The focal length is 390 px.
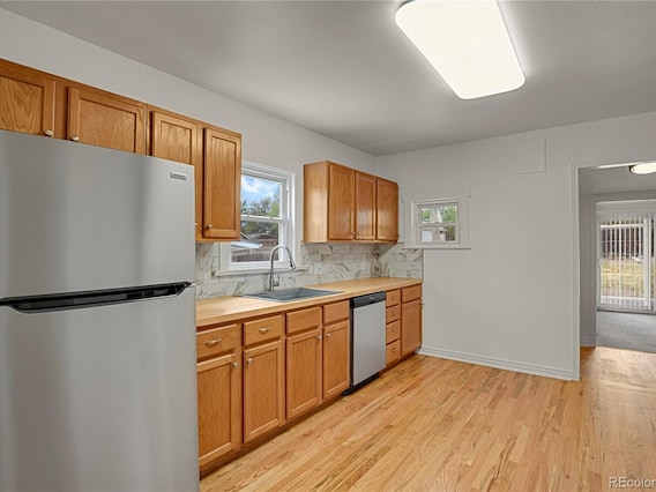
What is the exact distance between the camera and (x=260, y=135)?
3394mm

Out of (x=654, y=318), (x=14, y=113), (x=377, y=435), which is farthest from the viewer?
(x=654, y=318)

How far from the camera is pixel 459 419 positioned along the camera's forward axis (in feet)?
9.70

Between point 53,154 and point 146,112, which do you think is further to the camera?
point 146,112

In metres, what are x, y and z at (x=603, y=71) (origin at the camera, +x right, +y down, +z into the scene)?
(1.86, -1.18, 2.69)

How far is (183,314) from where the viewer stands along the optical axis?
1.74 m

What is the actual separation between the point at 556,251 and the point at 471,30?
9.05 ft

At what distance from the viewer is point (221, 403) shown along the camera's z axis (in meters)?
2.21

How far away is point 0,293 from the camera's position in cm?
119

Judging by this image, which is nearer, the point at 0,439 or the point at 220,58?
the point at 0,439

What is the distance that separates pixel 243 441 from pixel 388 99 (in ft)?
8.91

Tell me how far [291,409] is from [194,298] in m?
1.34

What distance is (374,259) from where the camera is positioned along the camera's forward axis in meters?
5.14

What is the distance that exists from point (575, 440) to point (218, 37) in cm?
340

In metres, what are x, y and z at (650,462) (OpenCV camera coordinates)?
(1.93, 1.30, 2.40)

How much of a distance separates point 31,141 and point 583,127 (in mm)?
4384

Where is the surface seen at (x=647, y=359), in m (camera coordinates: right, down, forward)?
(3.62, 1.29, 4.55)

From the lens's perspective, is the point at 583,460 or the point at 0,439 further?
the point at 583,460

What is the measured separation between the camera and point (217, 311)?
2336 millimetres

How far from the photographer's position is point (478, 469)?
7.59 feet

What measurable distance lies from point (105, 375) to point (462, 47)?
2.34m

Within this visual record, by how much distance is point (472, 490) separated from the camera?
212 centimetres

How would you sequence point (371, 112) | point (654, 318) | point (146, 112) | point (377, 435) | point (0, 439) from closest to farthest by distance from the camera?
1. point (0, 439)
2. point (146, 112)
3. point (377, 435)
4. point (371, 112)
5. point (654, 318)
